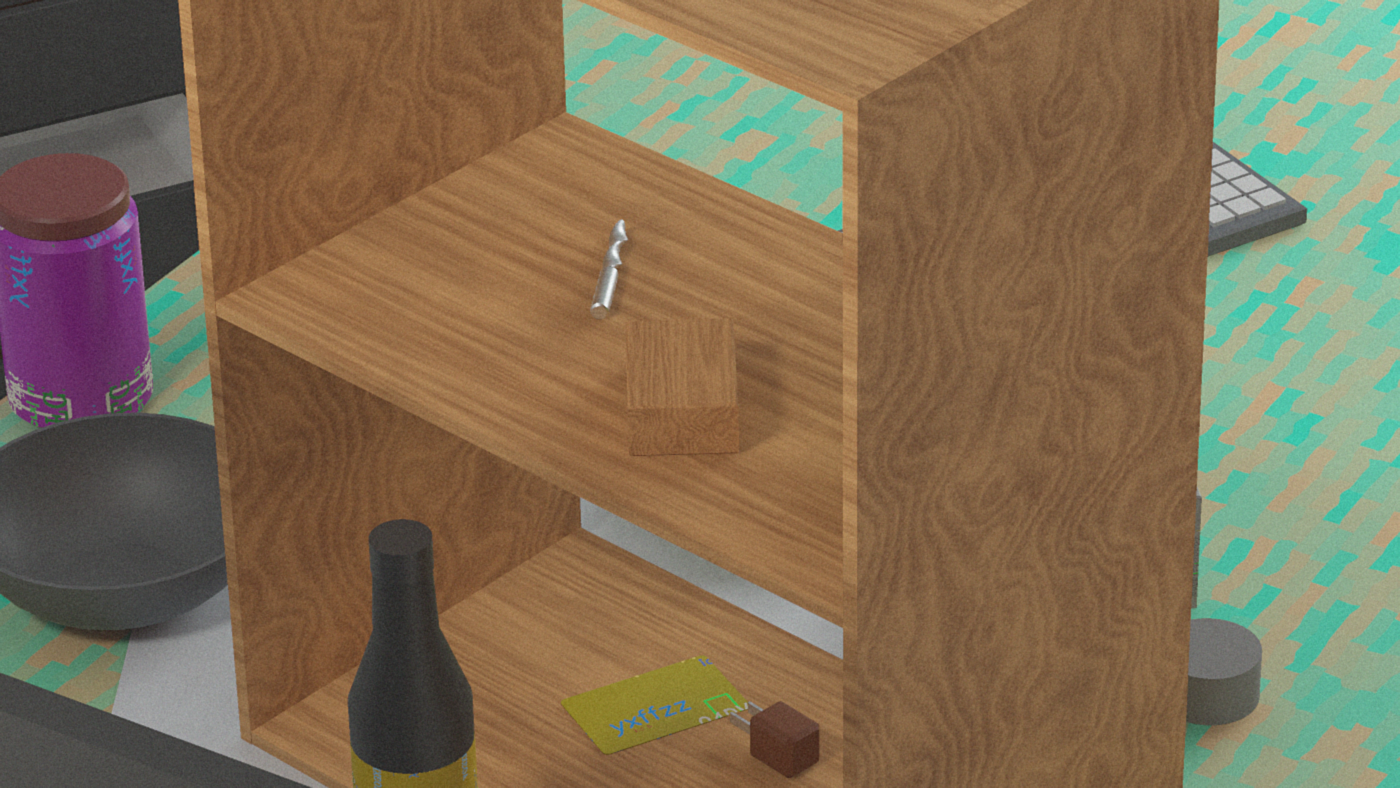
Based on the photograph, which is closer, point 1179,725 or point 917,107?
point 917,107

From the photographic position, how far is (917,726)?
220.0cm

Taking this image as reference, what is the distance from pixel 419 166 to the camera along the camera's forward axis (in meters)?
2.45

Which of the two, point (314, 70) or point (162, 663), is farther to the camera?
point (162, 663)

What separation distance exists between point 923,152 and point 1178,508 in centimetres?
34.0

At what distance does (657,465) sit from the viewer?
223.8cm

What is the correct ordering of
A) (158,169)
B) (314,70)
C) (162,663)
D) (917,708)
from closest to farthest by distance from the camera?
(917,708)
(314,70)
(162,663)
(158,169)

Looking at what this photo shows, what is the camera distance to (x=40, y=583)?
2539 millimetres

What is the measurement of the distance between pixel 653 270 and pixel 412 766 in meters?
0.28

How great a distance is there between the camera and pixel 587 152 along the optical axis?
2.48m

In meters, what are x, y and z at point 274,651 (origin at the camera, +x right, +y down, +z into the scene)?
(-0.220, 0.133, 2.499)

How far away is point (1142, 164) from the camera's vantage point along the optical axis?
85.56 inches

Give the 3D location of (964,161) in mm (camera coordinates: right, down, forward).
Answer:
(113, -99, 2064)

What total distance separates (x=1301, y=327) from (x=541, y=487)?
50.0 cm

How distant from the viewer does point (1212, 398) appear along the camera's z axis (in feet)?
9.12

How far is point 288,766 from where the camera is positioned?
8.188 ft

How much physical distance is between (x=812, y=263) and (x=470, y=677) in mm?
319

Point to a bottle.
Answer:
(409, 676)
